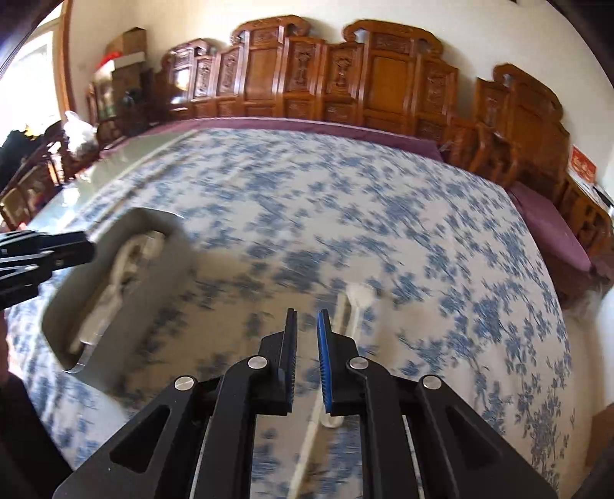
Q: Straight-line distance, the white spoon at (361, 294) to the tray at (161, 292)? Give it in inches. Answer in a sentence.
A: In the real scene, the white spoon at (361, 294) and the tray at (161, 292) are separated by 8.0 inches, point to point.
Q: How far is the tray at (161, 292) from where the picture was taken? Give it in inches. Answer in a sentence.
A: The estimated depth of the tray at (161, 292) from the camera is 8.1 inches.
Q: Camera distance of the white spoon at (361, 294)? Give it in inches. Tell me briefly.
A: The depth of the white spoon at (361, 294) is 9.2 inches.
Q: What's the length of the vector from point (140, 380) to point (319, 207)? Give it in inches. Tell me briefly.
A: The estimated distance from point (319, 207) to point (140, 380) is 12.1 inches.
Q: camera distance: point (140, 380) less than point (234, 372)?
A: No
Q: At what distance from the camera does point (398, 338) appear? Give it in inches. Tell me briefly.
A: In camera coordinates, point (398, 338) has a depth of 7.8 inches.
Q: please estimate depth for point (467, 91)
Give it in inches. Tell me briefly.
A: The picture puts point (467, 91) at a depth of 29.5 inches.
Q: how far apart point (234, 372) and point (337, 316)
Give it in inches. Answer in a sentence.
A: Point (337, 316) lies at a distance from point (234, 372) of about 6.1 inches.
